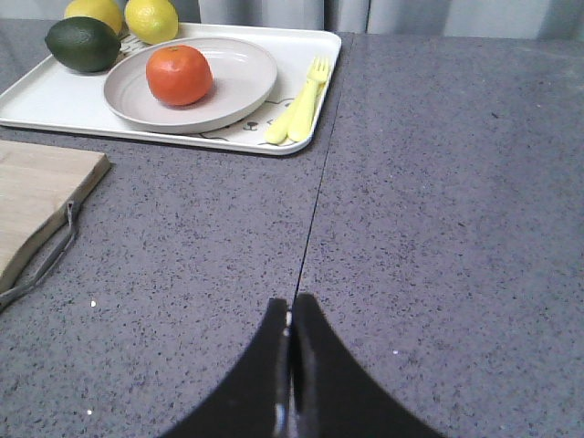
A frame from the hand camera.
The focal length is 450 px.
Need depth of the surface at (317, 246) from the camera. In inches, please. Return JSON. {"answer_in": 14.5}
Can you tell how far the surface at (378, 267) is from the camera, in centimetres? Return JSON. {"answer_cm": 35.0}
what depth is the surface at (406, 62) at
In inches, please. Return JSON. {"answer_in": 23.0}
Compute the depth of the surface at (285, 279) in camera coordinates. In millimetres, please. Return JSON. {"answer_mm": 345}
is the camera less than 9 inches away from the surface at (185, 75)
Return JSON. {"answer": false}
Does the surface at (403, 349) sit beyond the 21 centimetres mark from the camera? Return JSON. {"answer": true}
